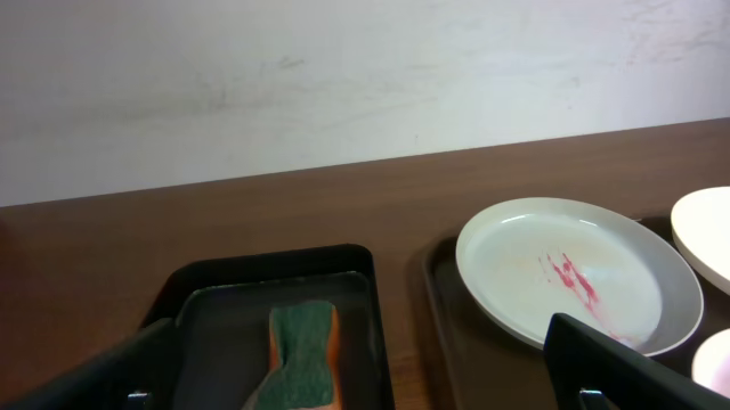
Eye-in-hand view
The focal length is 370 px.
dist the greenish plate seen at 576,273 to the point at 179,363 (m) = 0.338
lens-to-greenish plate seen at 576,273 distance (m) = 0.334
closer to camera (the point at 103,88 vs the point at 179,363) = point at 179,363
the point at 544,327/the point at 143,254 farther from lens = point at 143,254
